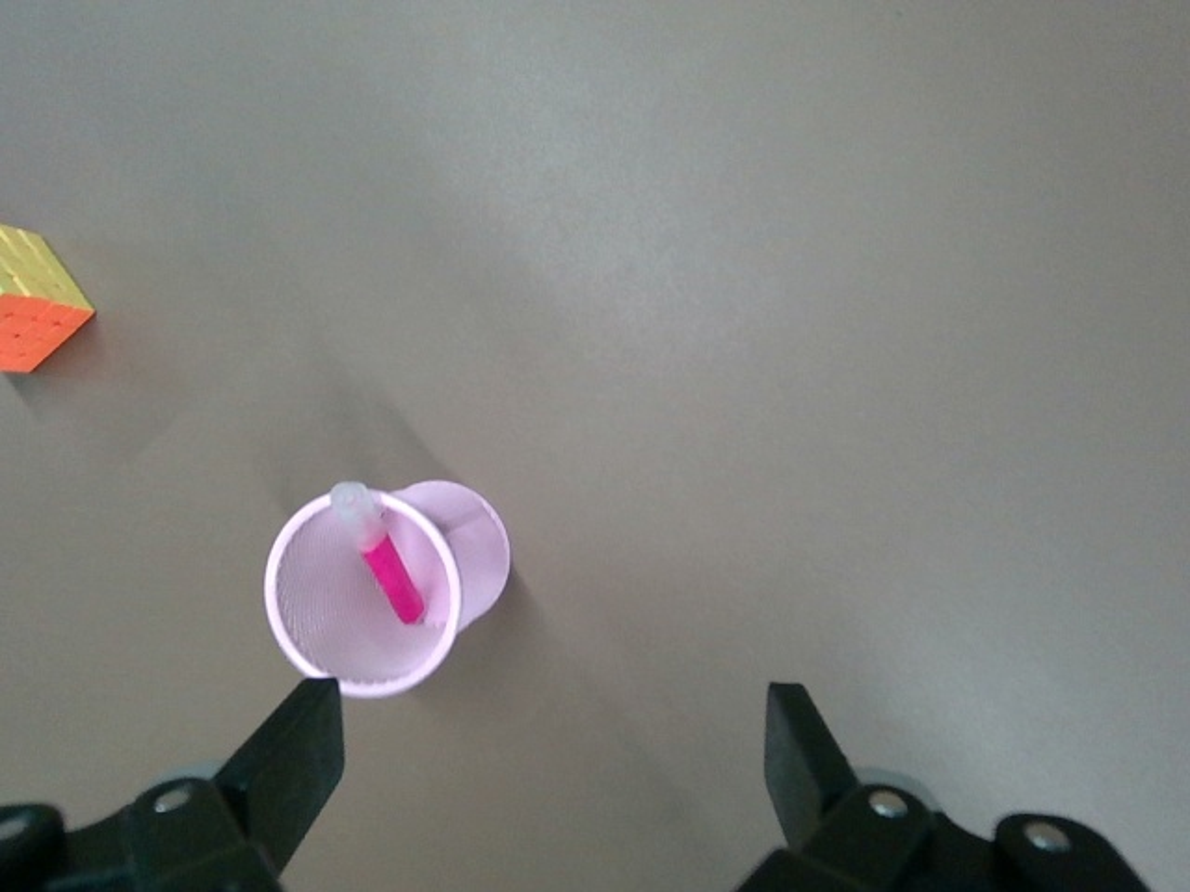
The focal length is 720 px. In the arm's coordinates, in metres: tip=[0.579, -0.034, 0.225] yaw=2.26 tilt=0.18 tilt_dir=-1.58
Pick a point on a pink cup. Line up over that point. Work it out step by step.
Pink cup: pixel (475, 547)
Spot straight below the gripper: (641, 581)
Error right in the image: about -0.077 m
Error up in the image: about 0.023 m
Image right, in the arm's axes = (cos(yaw), sin(yaw)) = (cos(2.26), sin(2.26)) = (-0.636, 0.772)
Image up, in the arm's axes = (-sin(yaw), cos(yaw)) = (-0.772, -0.636)
Move = error right * image right + error up * image up = -0.077 * (-0.636, 0.772) + 0.023 * (-0.772, -0.636) = (0.031, -0.074) m
New position = tip + move = (0.579, -0.034) + (0.031, -0.074) = (0.610, -0.108) m
Length of the move = sqrt(0.031^2 + (-0.074)^2) = 0.080 m
Lined up already (within 0.02 m)? 0.080 >= 0.02, so no
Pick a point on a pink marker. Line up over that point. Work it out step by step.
Pink marker: pixel (393, 582)
Spot straight below the gripper: (641, 581)
Error right in the image: about -0.116 m
Error up in the image: about 0.007 m
Image right, in the arm's axes = (cos(yaw), sin(yaw)) = (cos(2.26), sin(2.26)) = (-0.636, 0.772)
Image up, in the arm's axes = (-sin(yaw), cos(yaw)) = (-0.772, -0.636)
Move = error right * image right + error up * image up = -0.116 * (-0.636, 0.772) + 0.007 * (-0.772, -0.636) = (0.068, -0.094) m
New position = tip + move = (0.579, -0.034) + (0.068, -0.094) = (0.647, -0.128) m
Length of the move = sqrt(0.068^2 + (-0.094)^2) = 0.116 m
Lined up already (within 0.02 m)? 0.116 >= 0.02, so no
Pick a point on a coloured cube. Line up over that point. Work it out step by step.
Coloured cube: pixel (38, 322)
Spot straight below the gripper: (641, 581)
Error right in the image: about -0.333 m
Error up in the image: about 0.150 m
Image right, in the arm's axes = (cos(yaw), sin(yaw)) = (cos(2.26), sin(2.26)) = (-0.636, 0.772)
Image up, in the arm's axes = (-sin(yaw), cos(yaw)) = (-0.772, -0.636)
Move = error right * image right + error up * image up = -0.333 * (-0.636, 0.772) + 0.150 * (-0.772, -0.636) = (0.096, -0.352) m
New position = tip + move = (0.579, -0.034) + (0.096, -0.352) = (0.675, -0.386) m
Length of the move = sqrt(0.096^2 + (-0.352)^2) = 0.365 m
Lined up already (within 0.02 m)? 0.365 >= 0.02, so no
